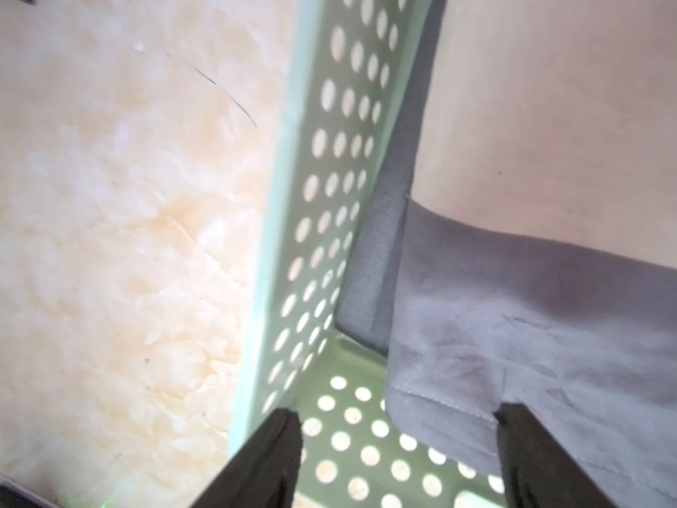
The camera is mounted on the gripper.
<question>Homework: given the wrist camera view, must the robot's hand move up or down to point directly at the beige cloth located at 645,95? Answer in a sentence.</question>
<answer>Shift up, then it points at the beige cloth located at 645,95.</answer>
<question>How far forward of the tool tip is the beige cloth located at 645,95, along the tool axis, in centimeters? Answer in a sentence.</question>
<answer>I'd say 4.5 centimetres.</answer>
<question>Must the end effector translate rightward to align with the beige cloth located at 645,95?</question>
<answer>Yes</answer>
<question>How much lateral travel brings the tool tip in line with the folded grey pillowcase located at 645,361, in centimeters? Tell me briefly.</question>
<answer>Just about 8.3 centimetres to the right.</answer>
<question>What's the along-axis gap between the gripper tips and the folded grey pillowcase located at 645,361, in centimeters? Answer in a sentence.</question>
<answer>The folded grey pillowcase located at 645,361 is 2.3 centimetres ahead.</answer>
